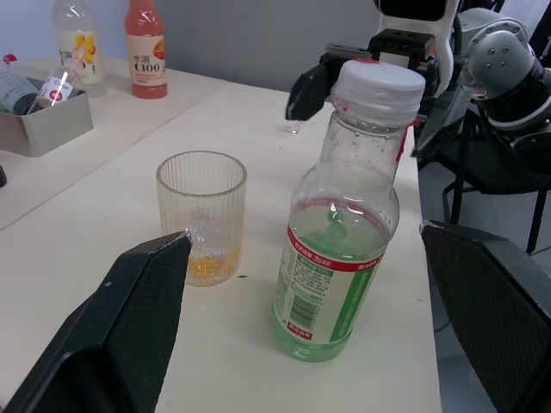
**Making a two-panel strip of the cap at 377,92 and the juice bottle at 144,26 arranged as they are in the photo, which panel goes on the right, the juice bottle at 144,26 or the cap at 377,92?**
The cap

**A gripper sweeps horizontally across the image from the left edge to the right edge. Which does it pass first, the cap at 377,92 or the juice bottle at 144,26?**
The juice bottle

